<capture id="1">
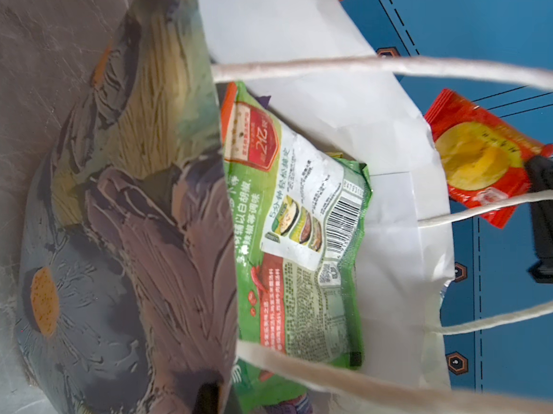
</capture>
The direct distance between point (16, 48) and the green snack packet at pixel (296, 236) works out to 281 mm.
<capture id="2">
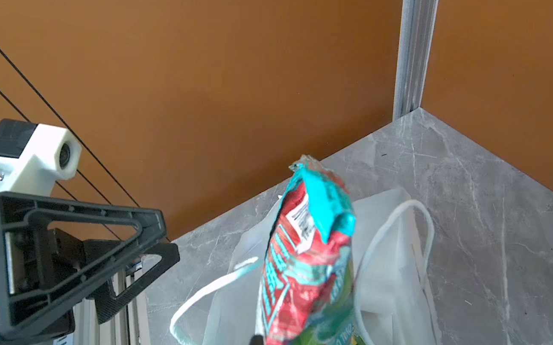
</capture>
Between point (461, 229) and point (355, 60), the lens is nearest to point (461, 229).
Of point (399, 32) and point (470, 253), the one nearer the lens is point (470, 253).
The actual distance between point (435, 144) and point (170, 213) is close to 570 mm.
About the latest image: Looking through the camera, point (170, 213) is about 598 mm away.
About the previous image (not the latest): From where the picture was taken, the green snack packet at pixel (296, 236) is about 166 mm away.
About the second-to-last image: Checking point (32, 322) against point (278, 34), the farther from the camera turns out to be point (32, 322).
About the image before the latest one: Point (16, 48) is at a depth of 242 mm.
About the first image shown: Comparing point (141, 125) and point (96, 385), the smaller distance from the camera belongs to point (141, 125).
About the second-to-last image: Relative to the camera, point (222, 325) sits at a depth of 76 mm.
